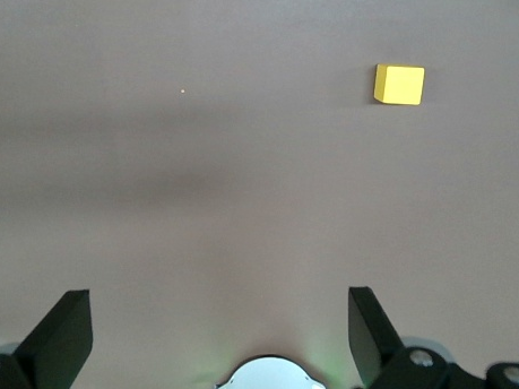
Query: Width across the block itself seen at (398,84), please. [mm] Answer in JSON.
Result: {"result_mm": 59}
